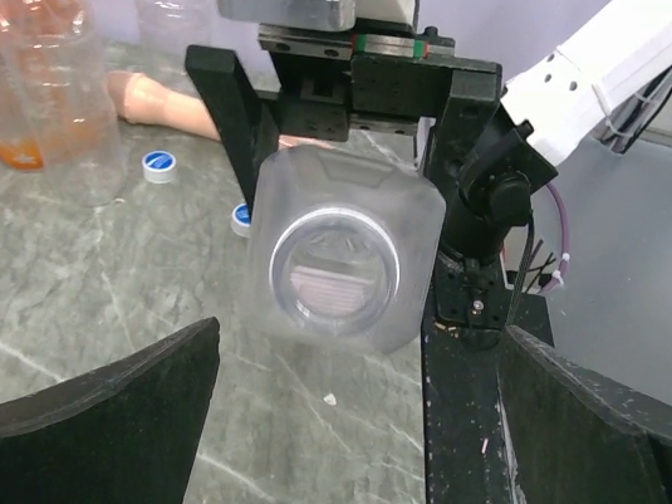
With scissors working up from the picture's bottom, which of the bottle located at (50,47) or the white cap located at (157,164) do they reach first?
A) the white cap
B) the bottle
A) the white cap
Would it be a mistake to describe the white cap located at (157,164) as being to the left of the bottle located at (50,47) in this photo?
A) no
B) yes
B) yes
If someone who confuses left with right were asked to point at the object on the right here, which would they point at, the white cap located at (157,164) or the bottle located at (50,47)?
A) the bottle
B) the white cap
A) the bottle
